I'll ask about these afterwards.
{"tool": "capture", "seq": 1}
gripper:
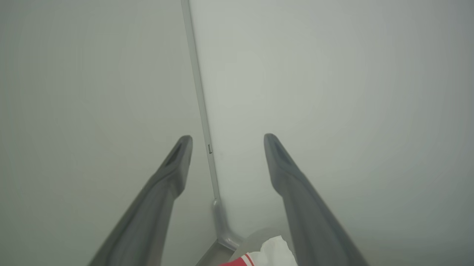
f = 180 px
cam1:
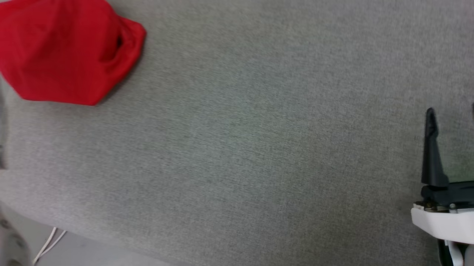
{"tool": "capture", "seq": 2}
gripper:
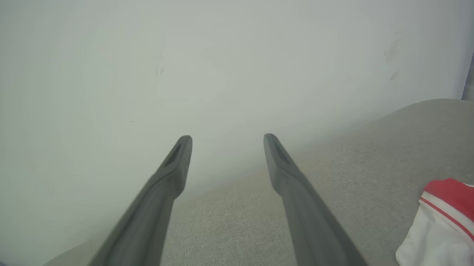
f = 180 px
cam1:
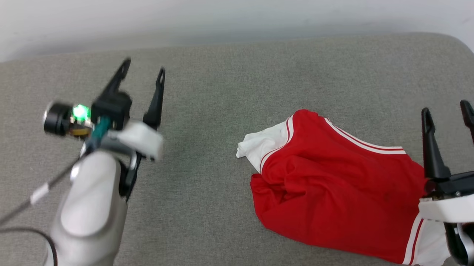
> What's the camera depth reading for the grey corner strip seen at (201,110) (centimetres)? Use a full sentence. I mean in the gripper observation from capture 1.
The estimated depth of the grey corner strip seen at (201,110) from the camera is 61.7 centimetres.
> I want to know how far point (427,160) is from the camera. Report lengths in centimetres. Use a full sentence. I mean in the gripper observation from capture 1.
In camera coordinates, point (427,160) has a depth of 35.8 centimetres.
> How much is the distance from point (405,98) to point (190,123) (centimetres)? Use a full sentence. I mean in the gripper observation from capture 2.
Point (405,98) and point (190,123) sit about 82.2 centimetres from each other.
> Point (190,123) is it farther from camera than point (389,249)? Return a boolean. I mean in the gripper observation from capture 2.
true
